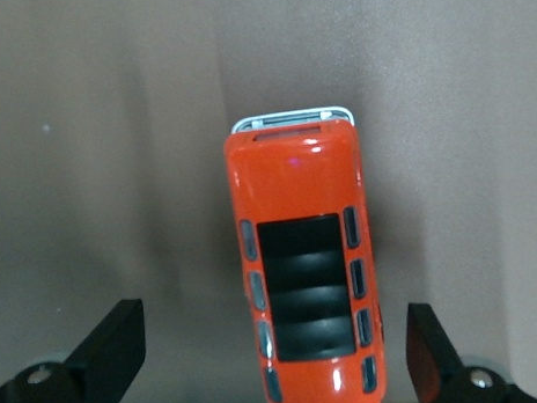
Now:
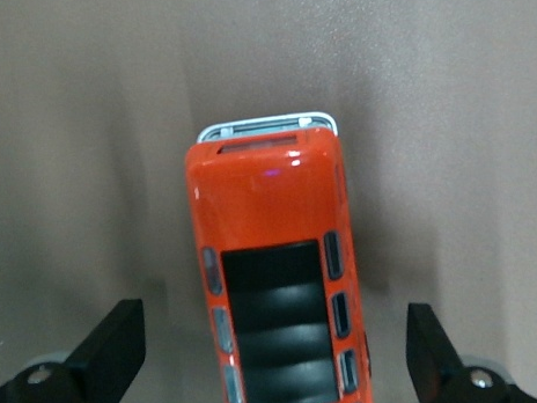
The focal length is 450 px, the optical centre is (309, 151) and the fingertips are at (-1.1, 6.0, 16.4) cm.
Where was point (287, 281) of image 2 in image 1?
[312, 249]
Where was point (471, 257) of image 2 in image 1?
[474, 237]
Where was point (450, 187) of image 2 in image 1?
[455, 173]
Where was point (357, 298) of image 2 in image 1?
[371, 265]
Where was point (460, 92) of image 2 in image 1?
[464, 88]
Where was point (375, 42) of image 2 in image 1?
[388, 44]
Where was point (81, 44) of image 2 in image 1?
[128, 46]
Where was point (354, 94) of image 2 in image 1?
[369, 91]
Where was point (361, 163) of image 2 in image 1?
[375, 152]
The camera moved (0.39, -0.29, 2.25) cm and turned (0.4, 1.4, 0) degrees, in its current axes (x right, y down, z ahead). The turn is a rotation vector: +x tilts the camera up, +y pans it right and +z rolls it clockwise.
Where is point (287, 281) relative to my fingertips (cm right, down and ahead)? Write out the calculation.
Match in image 1: (312, 249)
Lens distortion: small
With the camera's turn undone = (312, 249) rotated by (-0.4, -1.4, 0) degrees = (301, 252)
Parallax in y = 252 - 281 = -29 px
Pixels from centre = 252 - 151 = 101 px
Depth = (focal length * move down - pixels from centre * move ahead) / parallax = (450 * (-0.29) - 101 * 2.25) / (-29) = (-130.5 - 227.25) / (-29) = -357.75 / (-29) = 12.3 cm
Right of the camera = (x - centre x) * depth / focal length = (287 - 309) * 12.3 / 450 = -0.6 cm
Down from the camera = (y - centre y) * depth / focal length = (281 - 151) * 12.3 / 450 = 3.6 cm
Offset = (right, down, depth) - fingertips = (-0.6, 3.6, 12.3) - (-1.1, 6.0, 16.4) = (0.5, -2.4, -4.1) cm
Is that point where the fingertips would close? no
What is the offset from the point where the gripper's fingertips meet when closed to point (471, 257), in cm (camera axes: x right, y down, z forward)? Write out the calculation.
Match in image 1: (474, 237)
Lens distortion: small
With the camera's turn undone = (474, 237) rotated by (-0.4, -1.4, 0) degrees = (462, 240)
Parallax in y = 240 - 257 = -17 px
Pixels from centre = 240 - 151 = 89 px
Depth = (focal length * move down - pixels from centre * move ahead) / parallax = (450 * (-0.29) - 89 * 2.25) / (-17) = (-130.5 - 200.25) / (-17) = -330.75 / (-17) = 19.5 cm
Right of the camera = (x - centre x) * depth / focal length = (471 - 309) * 19.5 / 450 = 7.0 cm
Down from the camera = (y - centre y) * depth / focal length = (257 - 151) * 19.5 / 450 = 4.6 cm
Offset = (right, down, depth) - fingertips = (7.0, 4.6, 19.5) - (-1.1, 6.0, 16.4) = (8.1, -1.4, 3.1) cm
Is that point where the fingertips would close? no
